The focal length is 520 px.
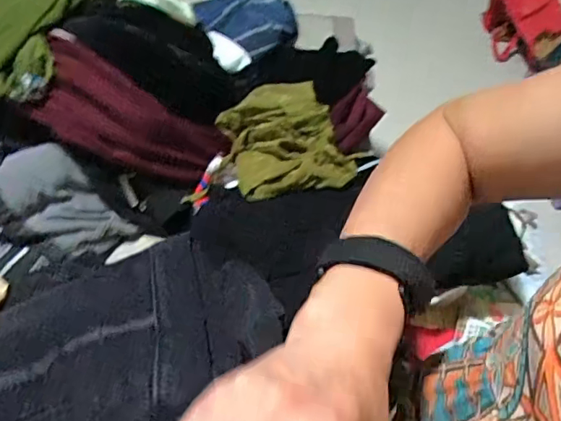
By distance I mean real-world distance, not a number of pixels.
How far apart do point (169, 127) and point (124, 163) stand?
0.314 ft

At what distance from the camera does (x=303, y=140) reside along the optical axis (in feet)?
2.661

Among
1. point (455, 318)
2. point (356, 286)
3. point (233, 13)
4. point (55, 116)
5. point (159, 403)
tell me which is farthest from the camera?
point (233, 13)

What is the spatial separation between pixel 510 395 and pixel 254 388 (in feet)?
0.403

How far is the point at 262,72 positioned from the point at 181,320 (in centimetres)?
80.6

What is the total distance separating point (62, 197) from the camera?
0.788 m

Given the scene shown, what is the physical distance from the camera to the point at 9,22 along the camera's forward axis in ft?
2.485

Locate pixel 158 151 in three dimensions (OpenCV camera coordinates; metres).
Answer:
(-0.183, -0.089, 0.786)

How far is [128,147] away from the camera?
2.570 ft

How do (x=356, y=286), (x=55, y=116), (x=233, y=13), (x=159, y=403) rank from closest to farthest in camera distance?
(x=159, y=403) → (x=356, y=286) → (x=55, y=116) → (x=233, y=13)

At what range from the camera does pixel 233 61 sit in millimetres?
1018

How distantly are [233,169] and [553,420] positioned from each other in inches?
25.43

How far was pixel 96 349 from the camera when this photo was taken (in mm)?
262

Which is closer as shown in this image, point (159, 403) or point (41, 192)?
point (159, 403)

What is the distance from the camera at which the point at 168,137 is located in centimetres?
77.5

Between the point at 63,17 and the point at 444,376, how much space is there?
29.22 inches

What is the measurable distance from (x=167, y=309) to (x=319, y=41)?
3.182ft

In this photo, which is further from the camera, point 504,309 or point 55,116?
point 504,309

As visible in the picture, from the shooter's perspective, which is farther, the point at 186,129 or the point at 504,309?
the point at 504,309

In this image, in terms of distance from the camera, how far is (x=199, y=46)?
2.974 feet

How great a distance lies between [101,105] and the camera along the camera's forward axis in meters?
0.758

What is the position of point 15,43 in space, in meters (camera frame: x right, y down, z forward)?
(-0.382, -0.240, 0.754)

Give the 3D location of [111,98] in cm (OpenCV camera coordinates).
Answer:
(-24.3, -16.2, 75.3)
